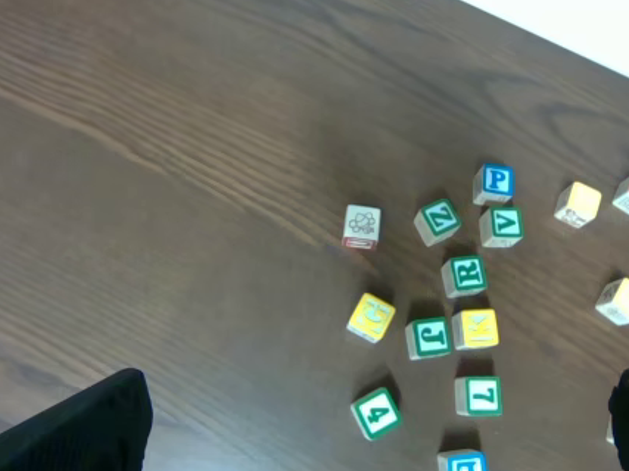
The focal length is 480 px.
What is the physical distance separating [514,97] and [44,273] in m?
0.489

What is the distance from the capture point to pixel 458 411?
39.4 cm

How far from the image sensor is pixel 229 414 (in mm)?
400

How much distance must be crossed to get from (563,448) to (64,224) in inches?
18.83

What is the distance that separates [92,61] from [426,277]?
0.396m

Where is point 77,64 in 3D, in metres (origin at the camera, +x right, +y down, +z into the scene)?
(-0.234, -0.172, 0.506)

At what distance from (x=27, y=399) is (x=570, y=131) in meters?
0.564

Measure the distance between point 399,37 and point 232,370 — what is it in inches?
15.37

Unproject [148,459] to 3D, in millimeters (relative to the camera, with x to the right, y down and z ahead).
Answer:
(-127, 174, 390)

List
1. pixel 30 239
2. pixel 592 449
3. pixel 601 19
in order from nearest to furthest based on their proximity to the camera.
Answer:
pixel 592 449, pixel 30 239, pixel 601 19

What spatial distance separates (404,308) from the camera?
1.404 ft

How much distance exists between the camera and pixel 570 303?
0.429 meters

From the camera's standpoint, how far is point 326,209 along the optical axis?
45.8cm

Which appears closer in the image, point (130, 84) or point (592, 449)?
point (592, 449)

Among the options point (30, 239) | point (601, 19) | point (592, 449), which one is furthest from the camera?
point (601, 19)

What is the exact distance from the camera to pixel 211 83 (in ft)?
1.647

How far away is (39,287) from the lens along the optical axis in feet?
1.421

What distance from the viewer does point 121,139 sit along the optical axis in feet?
1.573

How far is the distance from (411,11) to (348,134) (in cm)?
18.4

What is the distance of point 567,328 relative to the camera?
42.2cm

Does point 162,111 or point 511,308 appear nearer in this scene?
point 511,308

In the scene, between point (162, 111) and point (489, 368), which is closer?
point (489, 368)

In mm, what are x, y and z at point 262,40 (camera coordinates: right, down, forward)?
(-54, -210, 521)
